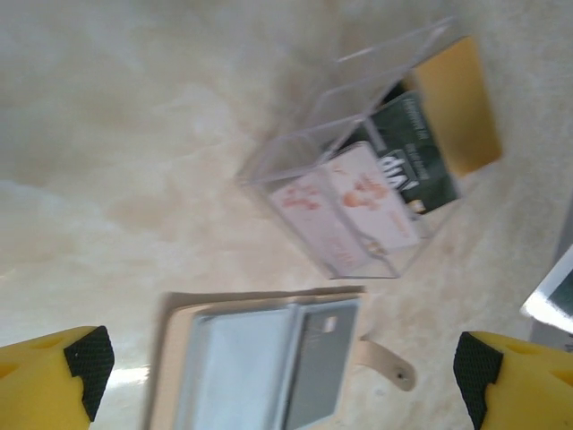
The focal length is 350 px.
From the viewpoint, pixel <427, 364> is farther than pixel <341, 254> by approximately 146 millimetres.
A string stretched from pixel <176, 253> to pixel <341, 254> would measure 102 millimetres.
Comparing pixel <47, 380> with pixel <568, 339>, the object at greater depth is pixel <568, 339>.
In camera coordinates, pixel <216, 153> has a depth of 175 millimetres.
